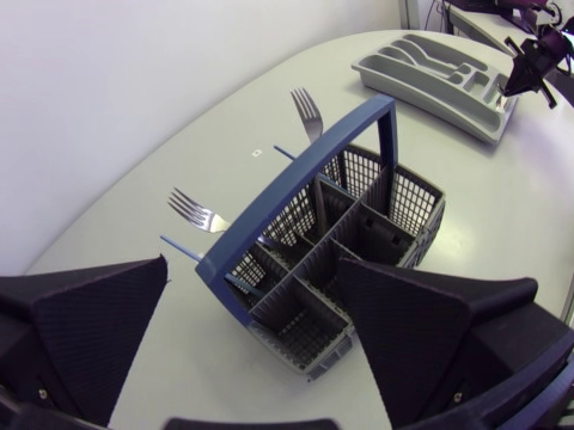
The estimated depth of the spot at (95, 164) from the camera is 54.1 centimetres.
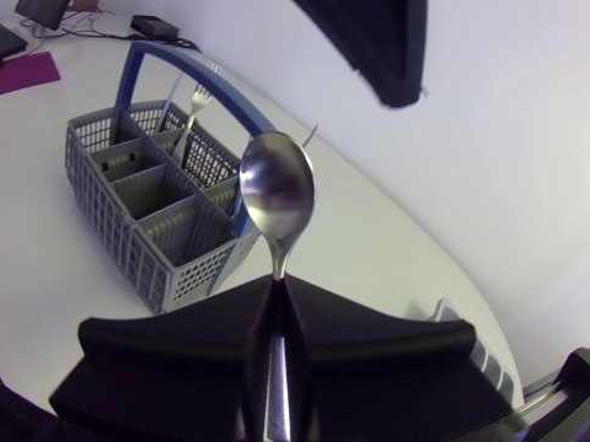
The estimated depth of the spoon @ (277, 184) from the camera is 8.9 centimetres.
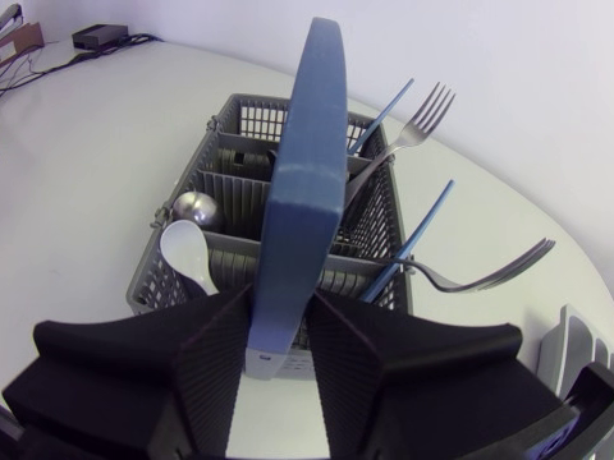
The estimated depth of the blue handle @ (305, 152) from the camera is 6.6 centimetres.
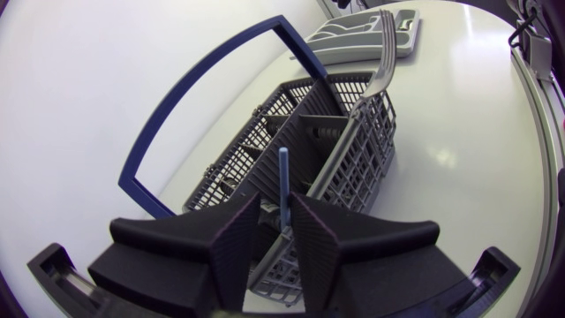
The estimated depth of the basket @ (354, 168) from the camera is 15.6 centimetres.
